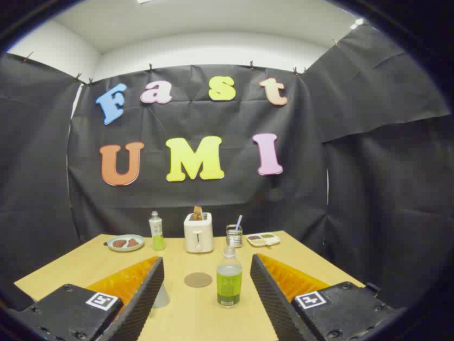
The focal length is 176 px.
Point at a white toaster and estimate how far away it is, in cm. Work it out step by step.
Pixel: (198, 233)
Edges: (184, 233), (212, 232)
Apparent size = √((212 − 184)² + (233 − 232)²) = 28 px
Real size ≈ 12.0 cm
Distance = focal length × real size ÷ apparent size = 176 × 12.0 ÷ 28 = 75.4 cm
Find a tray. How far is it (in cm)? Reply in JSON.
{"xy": [264, 239], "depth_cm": 79.2}
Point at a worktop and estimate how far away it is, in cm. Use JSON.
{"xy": [73, 267], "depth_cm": 46.3}
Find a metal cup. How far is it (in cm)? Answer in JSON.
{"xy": [234, 235], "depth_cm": 78.9}
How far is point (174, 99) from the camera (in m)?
1.042
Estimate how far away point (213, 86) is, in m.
1.066
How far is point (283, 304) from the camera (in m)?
0.066
